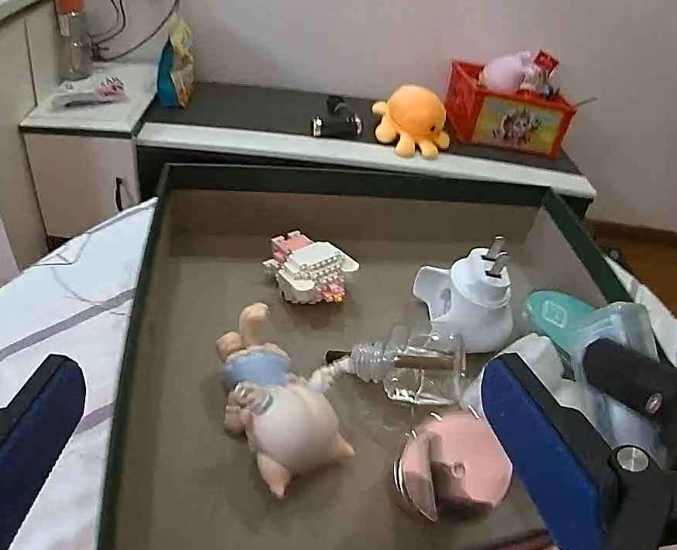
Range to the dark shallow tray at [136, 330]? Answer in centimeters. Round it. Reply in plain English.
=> 20 centimeters, roughly.
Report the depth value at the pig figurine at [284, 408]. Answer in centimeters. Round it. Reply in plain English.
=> Roughly 19 centimeters.
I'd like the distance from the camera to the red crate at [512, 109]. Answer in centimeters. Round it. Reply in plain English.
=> The camera is 115 centimeters from the red crate at [512, 109].
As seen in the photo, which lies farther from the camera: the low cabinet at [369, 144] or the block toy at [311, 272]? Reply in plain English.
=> The low cabinet.
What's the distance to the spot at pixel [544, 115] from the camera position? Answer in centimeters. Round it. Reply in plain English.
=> Somewhere near 116 centimeters.
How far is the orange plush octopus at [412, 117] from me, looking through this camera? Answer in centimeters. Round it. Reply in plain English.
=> About 107 centimeters.
